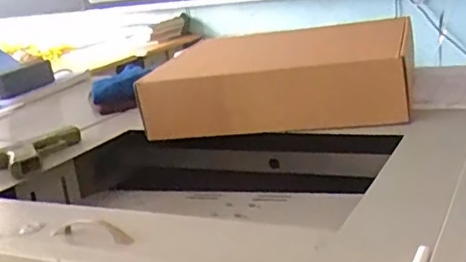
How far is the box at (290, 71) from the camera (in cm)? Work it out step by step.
Edge pixels: (134, 92), (413, 67)
Actual span ≈ 40.4 cm
Span in the image = √((413 − 134)² + (92 − 67)²) = 280 px
Focal length ≈ 560 px
Depth = focal length × actual span ÷ span in the image = 560 × 40.4 ÷ 280 = 80.8 cm
